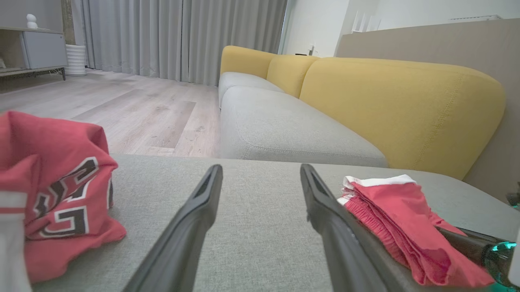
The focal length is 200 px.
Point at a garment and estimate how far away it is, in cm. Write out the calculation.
Location: (58, 164)
Endpoints: (50, 118), (68, 262)
Size in pixels = √((68 - 50)² + (262 - 118)²) = 145 px
Physical size ≈ 11.0 cm
Distance from the camera = focal length · physical size / size in pixels = 200 · 11.0 / 145 = 15.2 cm
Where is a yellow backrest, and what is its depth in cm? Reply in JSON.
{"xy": [423, 108], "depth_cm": 65.0}
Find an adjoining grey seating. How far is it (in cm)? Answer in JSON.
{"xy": [275, 129], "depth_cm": 66.9}
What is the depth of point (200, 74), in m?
3.234
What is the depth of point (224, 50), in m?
2.532
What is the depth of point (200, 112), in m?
1.882
